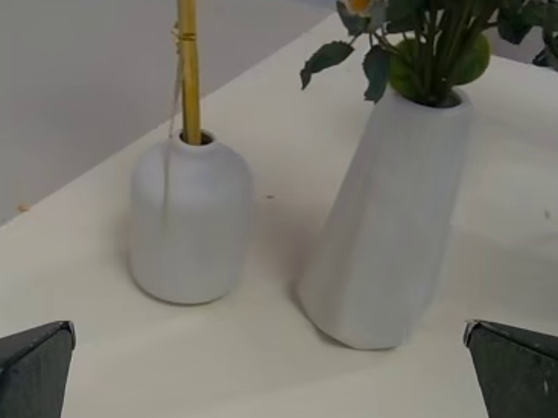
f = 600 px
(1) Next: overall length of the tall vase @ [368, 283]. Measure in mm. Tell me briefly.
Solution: The true length of the tall vase @ [368, 283], not its pixel size, is 133 millimetres.
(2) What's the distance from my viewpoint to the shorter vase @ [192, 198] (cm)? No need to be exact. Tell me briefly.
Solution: In camera coordinates, the shorter vase @ [192, 198] has a depth of 31 centimetres.
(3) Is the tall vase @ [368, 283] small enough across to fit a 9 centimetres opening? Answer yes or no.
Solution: yes
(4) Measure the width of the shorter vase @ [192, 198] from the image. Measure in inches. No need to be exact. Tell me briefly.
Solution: From the image, the width of the shorter vase @ [192, 198] is estimated at 3 inches.
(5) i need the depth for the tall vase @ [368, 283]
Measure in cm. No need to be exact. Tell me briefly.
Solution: The estimated depth of the tall vase @ [368, 283] from the camera is 32 centimetres.
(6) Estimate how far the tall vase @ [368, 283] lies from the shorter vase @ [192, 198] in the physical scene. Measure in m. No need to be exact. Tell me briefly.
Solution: Straight-line distance, the shorter vase @ [192, 198] to the tall vase @ [368, 283]: 0.10 metres.
